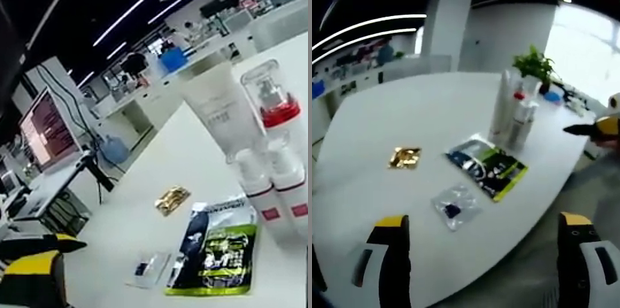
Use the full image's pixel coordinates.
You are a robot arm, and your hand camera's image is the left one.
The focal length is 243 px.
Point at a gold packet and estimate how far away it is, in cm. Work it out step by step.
Location: (172, 201)
Opposite edges: (160, 211), (184, 187)
Apparent size = sqrt((184 - 160)^2 + (211 - 187)^2) = 34 px
Physical size: about 6.6 cm
Distance from the camera = focal length * physical size / apparent size = 243 * 6.6 / 34 = 47.2 cm
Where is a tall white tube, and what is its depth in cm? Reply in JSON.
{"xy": [215, 106], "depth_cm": 22.6}
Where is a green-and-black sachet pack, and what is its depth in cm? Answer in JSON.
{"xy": [218, 247], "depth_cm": 27.8}
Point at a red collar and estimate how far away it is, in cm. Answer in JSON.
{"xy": [273, 117], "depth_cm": 20.3}
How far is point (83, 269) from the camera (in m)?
0.42
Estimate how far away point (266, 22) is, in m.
1.11
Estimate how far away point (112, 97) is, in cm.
373.9
